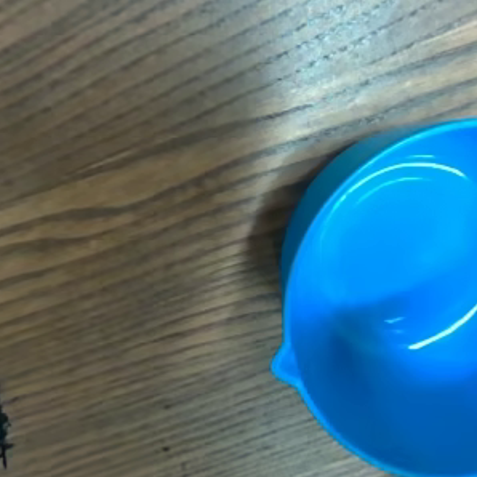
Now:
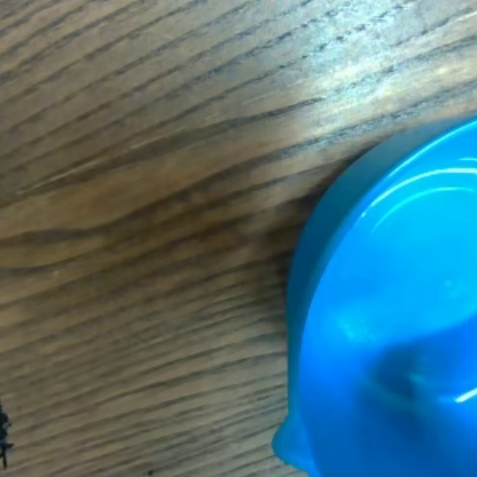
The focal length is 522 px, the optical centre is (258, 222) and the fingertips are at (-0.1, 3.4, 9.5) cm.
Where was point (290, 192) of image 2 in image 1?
[284, 180]
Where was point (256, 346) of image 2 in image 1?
[255, 304]
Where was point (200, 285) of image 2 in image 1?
[211, 254]
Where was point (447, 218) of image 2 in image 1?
[409, 202]
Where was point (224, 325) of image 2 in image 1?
[230, 287]
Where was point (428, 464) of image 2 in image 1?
[386, 394]
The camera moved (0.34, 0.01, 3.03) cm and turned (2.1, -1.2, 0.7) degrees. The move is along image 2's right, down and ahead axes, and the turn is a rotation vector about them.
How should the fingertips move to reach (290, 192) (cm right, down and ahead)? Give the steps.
Same point in image 1: (284, 180)
Lens distortion: small
Corrected for the turn = (284, 180) rotated by (-2.1, 1.2, -0.7) degrees = (295, 199)
Parallax in y = 199 - 192 = 7 px, too small to triangulate
Estimated depth ≈ 12.4 cm
Right of the camera = (x - centre x) · depth / focal length = (290 - 258) · 12.4 / 522 = 0.8 cm
Down from the camera = (y - centre y) · depth / focal length = (192 - 222) · 12.4 / 522 = -0.7 cm
From the fingertips = (right, down, depth) - fingertips = (0.8, -0.7, 12.4) - (-0.1, 3.4, 9.5) = (0.9, -4.1, 2.9) cm
Would the fingertips close on that exact spot? no
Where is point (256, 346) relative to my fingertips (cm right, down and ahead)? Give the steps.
Same point in image 1: (255, 304)
Lens distortion: small
Corrected for the turn = (255, 304) rotated by (-2.1, 1.2, -0.7) degrees = (267, 324)
Parallax in y = 324 - 346 = -22 px
Pixels from centre = 324 - 222 = 102 px
Depth = (focal length · move down - pixels from centre · move ahead) / parallax = (522 · 0.01 - 102 · 3.03) / (-22) = (5.22 - 309.06) / (-22) = -303.84 / (-22) = 13.8 cm
Right of the camera = (x - centre x) · depth / focal length = (256 - 258) · 13.8 / 522 = -0.1 cm
Down from the camera = (y - centre y) · depth / focal length = (346 - 222) · 13.8 / 522 = 3.3 cm
From the fingertips = (right, down, depth) - fingertips = (-0.1, 3.3, 13.8) - (-0.1, 3.4, 9.5) = (0.0, -0.1, 4.3) cm
Would the fingertips close on that exact spot? no
